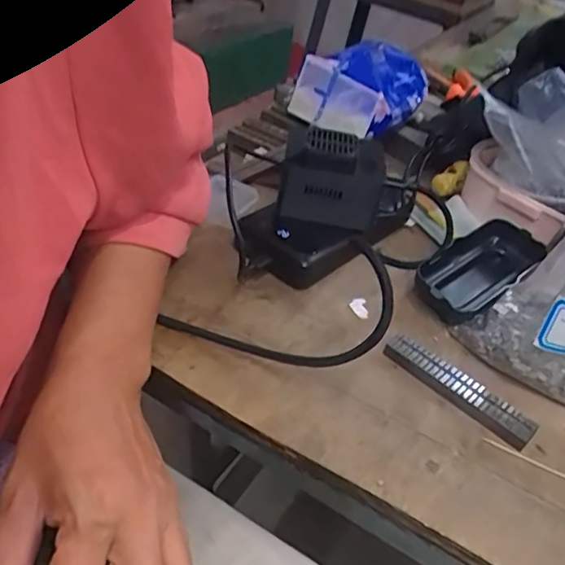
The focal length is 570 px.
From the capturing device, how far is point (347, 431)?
32.1 centimetres

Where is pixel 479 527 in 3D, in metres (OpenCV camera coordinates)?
(0.099, 0.122, 0.287)

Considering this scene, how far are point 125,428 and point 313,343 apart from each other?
14.4 centimetres

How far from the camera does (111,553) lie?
23.3 cm

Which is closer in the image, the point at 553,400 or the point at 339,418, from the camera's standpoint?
the point at 339,418

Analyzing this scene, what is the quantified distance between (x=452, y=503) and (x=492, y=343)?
4.64 inches

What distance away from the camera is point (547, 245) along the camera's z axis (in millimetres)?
434

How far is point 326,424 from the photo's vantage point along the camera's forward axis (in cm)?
32.4

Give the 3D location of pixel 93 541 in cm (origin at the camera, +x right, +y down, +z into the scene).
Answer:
(-7.4, 10.2, 22.5)

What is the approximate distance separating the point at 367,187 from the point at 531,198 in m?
0.133

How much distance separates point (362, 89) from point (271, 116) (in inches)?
3.88

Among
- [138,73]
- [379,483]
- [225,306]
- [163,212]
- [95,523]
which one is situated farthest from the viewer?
[225,306]

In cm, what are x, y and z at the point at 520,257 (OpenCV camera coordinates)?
(18.4, -1.9, 44.4)

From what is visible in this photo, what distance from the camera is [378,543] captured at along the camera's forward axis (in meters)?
0.348

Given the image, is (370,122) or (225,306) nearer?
(225,306)

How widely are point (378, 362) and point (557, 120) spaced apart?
9.93 inches

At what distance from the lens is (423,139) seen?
22.71 inches

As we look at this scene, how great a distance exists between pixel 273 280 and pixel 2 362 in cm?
21.8

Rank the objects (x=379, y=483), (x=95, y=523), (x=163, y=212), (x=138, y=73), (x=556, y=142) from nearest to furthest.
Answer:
1. (x=95, y=523)
2. (x=138, y=73)
3. (x=379, y=483)
4. (x=163, y=212)
5. (x=556, y=142)

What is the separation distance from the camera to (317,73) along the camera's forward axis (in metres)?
0.531

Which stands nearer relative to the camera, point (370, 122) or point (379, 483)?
point (379, 483)

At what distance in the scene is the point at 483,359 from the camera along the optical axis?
380 millimetres

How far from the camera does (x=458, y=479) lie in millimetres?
307
